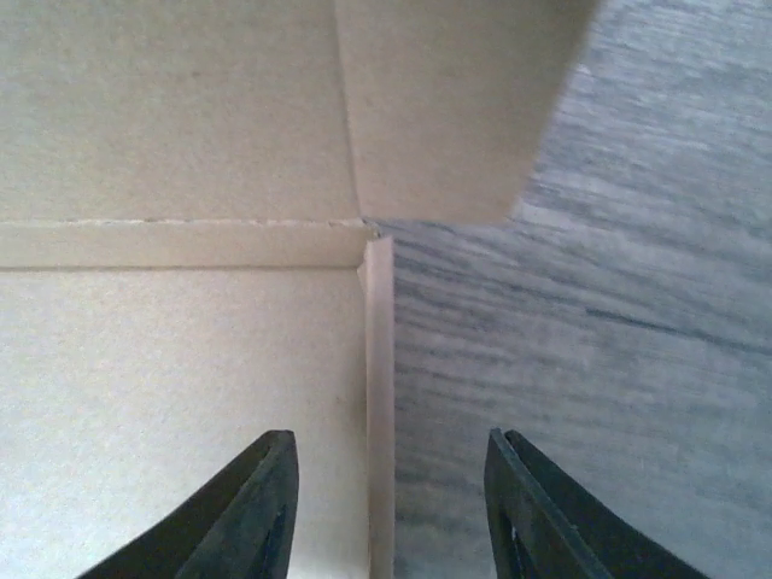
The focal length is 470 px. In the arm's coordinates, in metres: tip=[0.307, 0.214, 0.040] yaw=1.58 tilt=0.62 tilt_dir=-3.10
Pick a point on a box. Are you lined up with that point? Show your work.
Box: pixel (122, 308)
Going straight down, the gripper lands at: (393, 440)
Error right in the picture: about -0.075 m
Error up in the picture: about 0.035 m
Picture right, in the arm's axes = (cos(yaw), sin(yaw)) = (cos(1.58), sin(1.58)) = (-0.009, 1.000)
Picture up, in the arm's axes = (-sin(yaw), cos(yaw)) = (-1.000, -0.009)
Move = error right * picture right + error up * picture up = -0.075 * (-0.009, 1.000) + 0.035 * (-1.000, -0.009) = (-0.034, -0.075) m
New position = tip + move = (0.307, 0.214) + (-0.034, -0.075) = (0.273, 0.139) m
Length of the move = sqrt((-0.034)^2 + (-0.075)^2) = 0.082 m
Lined up (within 0.02 m)? 0.082 >= 0.02, so no
